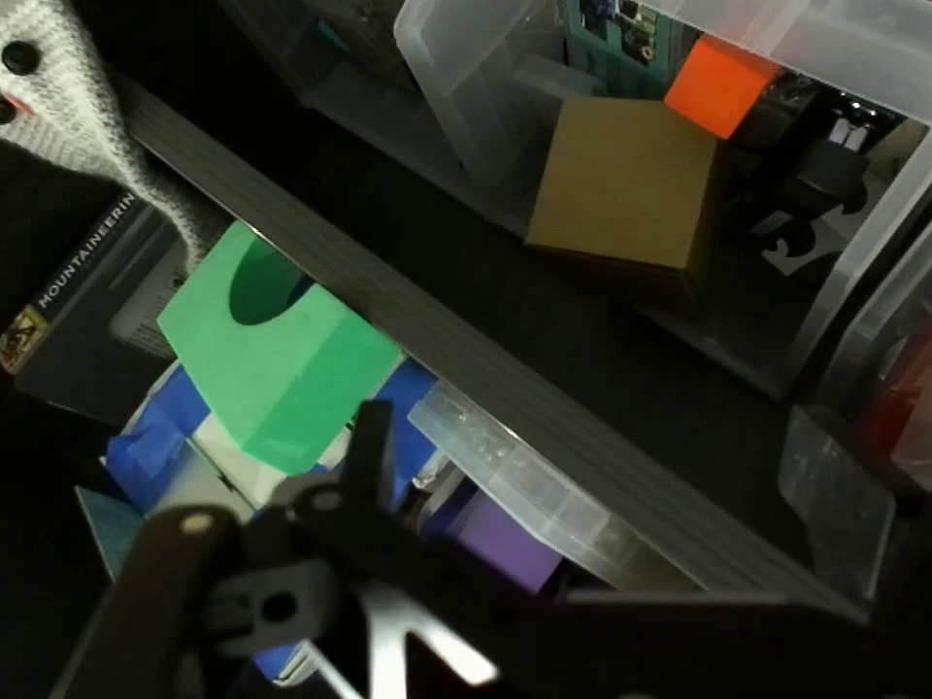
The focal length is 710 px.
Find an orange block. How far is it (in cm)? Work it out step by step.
Position in the image: (718, 85)
Edge pixels: (684, 65), (753, 104)
Span in the image = sqrt((753 - 684)**2 + (104 - 65)**2) = 79 px
Actual span ~ 3.7 cm
Distance = focal length * actual span / span in the image = 710 * 3.7 / 79 = 33.3 cm
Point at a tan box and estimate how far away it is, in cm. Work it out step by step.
Position in the image: (633, 202)
Edge pixels: (546, 170), (720, 225)
Span in the image = sqrt((720 - 546)**2 + (225 - 170)**2) = 182 px
Actual span ~ 11.2 cm
Distance = focal length * actual span / span in the image = 710 * 11.2 / 182 = 43.7 cm
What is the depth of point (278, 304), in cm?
37.9
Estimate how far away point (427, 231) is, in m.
0.72
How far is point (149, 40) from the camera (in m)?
0.59
